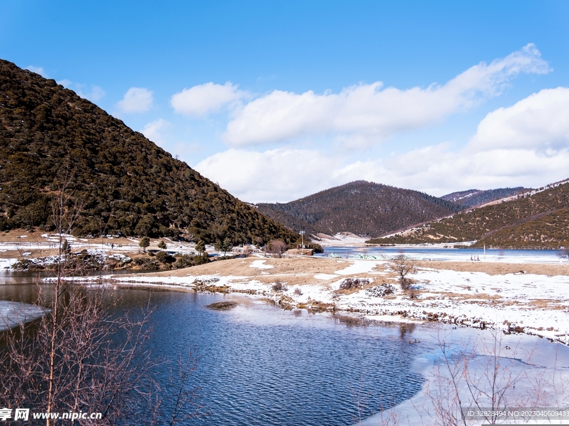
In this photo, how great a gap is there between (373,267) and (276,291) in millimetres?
13150

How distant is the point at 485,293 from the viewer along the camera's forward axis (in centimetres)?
3707

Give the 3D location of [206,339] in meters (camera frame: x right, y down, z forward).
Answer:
(-4.60, 7.49, 25.19)

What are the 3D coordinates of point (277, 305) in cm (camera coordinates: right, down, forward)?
(-65, 849, 3882)

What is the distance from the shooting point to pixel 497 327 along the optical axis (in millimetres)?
27118

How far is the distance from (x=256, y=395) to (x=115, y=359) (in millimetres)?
9573

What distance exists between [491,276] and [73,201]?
2762 inches

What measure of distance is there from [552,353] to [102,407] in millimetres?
21284

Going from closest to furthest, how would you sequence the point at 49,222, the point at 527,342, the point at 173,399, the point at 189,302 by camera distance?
the point at 173,399 → the point at 527,342 → the point at 189,302 → the point at 49,222

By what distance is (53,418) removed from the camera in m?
7.30

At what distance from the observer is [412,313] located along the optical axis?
106 feet

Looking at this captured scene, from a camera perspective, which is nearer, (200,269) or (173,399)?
(173,399)

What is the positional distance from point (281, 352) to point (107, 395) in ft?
46.5

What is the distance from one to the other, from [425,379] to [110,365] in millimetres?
14385

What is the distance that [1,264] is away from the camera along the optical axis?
199 ft

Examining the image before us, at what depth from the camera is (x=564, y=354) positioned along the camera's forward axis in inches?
821

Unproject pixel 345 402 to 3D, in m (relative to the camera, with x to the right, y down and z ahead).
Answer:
(2.31, 7.14, 15.90)

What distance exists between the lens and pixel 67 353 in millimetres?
8198

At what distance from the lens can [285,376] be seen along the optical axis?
734 inches

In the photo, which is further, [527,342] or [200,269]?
[200,269]

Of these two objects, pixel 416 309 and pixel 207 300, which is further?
pixel 207 300

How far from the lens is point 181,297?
42747 millimetres

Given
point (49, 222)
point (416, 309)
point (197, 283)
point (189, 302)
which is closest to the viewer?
point (416, 309)
